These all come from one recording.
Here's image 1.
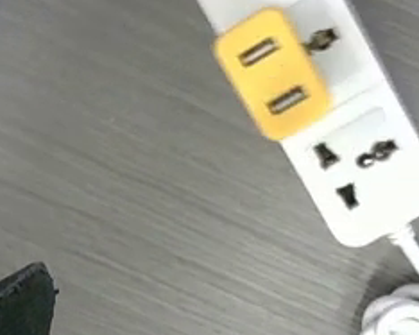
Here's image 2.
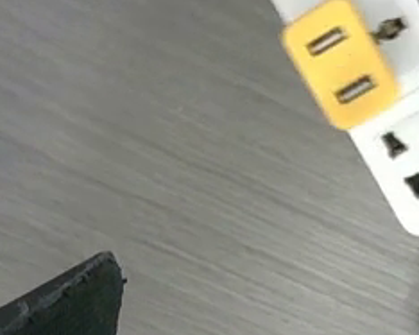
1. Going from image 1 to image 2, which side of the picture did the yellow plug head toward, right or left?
right
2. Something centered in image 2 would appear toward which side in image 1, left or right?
left
